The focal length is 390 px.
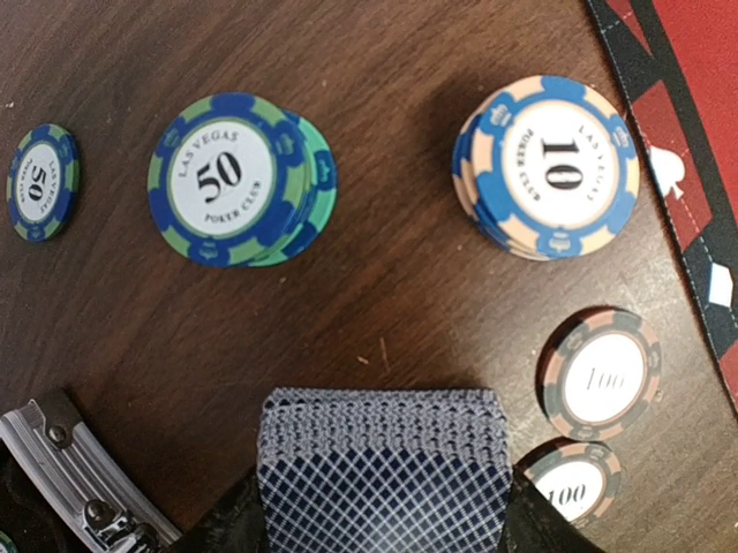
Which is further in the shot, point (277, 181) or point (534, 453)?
point (534, 453)

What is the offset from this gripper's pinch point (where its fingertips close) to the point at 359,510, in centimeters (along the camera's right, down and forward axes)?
(-0.6, -0.3, -1.6)

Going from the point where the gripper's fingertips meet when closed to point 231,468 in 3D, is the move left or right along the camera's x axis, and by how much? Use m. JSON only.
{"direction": "left", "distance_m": 0.047}

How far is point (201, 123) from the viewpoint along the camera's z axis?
0.253 feet

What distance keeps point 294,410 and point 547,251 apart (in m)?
0.066

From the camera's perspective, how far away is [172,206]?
3.15 inches

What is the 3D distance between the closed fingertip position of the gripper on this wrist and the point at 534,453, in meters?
0.045

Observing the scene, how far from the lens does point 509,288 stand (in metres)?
0.094

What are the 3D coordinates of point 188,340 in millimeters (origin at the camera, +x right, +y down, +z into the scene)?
(-54, 15, 100)

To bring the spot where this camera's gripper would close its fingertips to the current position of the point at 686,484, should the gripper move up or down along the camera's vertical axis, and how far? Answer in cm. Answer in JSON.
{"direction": "down", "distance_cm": 2.1}

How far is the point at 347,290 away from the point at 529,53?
79mm

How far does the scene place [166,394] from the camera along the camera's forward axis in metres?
0.103

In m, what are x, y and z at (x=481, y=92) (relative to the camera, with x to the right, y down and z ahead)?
(0.026, -0.049, 0.087)

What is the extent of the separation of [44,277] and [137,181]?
0.054 meters

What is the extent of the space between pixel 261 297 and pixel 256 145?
1.52 inches

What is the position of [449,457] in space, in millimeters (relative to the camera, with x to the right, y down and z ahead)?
(15, 37, 77)

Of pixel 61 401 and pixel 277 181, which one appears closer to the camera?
pixel 277 181

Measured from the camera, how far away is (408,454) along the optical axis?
0.078 meters

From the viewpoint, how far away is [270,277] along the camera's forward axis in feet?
0.315

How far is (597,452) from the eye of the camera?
3.82 inches

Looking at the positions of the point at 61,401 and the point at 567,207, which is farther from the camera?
the point at 61,401

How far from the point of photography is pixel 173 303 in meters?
0.098

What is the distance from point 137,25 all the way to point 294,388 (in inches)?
4.77

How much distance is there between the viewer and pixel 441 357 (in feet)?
0.320

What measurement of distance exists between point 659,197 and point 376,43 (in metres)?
0.087
